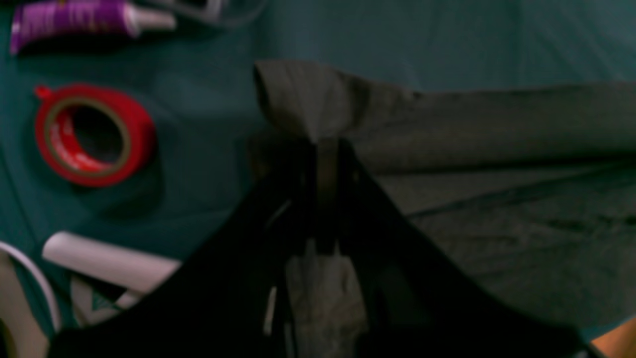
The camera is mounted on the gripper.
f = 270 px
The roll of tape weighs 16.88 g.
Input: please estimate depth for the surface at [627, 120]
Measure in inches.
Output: roughly 5.8 inches
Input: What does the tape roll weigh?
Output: 16.88 g
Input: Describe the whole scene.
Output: A dark gripper reaches over grey, folded fabric-like material on a dark teal surface. To the left are a red roll of tape, a purple tube with a white cap, a white cylindrical object and a white cord. The lighting is dim.
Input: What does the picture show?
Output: A dark gripper is over grey, crumpled material on a teal surface, with a red tape roll and other small items to the left.
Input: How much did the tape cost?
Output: Can't tell from the photo.
